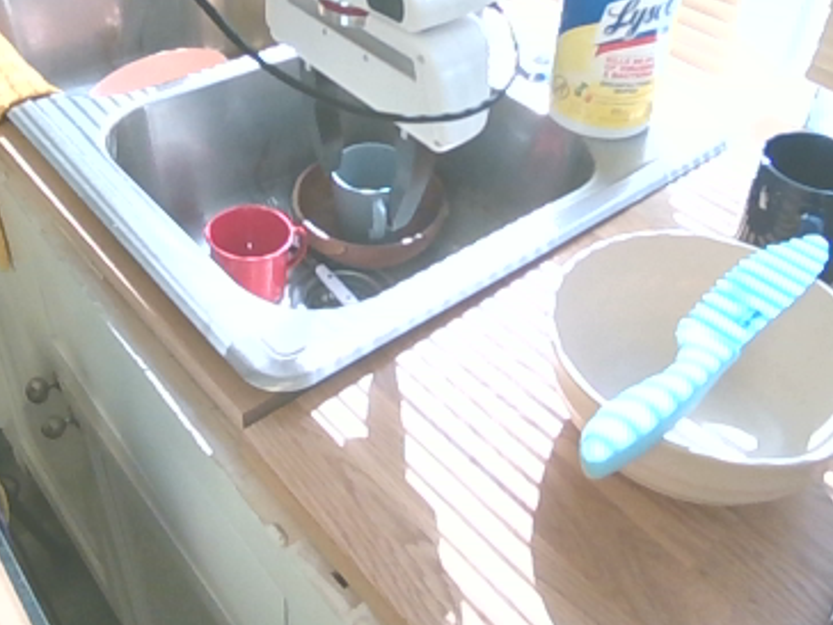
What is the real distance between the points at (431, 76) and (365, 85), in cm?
8.0
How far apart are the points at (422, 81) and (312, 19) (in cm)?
11.9
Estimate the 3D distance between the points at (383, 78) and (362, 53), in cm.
2.3
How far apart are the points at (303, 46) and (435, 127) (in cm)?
14.6
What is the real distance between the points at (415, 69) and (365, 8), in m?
0.047
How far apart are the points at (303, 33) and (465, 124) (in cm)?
15.1
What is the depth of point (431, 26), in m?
0.498
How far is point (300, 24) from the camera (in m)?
0.623
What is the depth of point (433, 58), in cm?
50.5
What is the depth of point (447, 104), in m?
0.520
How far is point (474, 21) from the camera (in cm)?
52.2
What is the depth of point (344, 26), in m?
0.582
